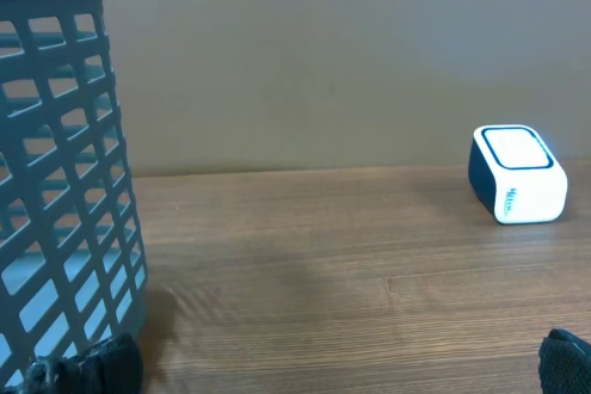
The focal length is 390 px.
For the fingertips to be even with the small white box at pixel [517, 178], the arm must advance 35.3cm.
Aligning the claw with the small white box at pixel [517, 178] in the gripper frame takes 20.2cm to the right and 8.7cm down.
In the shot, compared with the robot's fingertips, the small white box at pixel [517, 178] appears higher.
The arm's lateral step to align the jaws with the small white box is 20.2cm to the right.
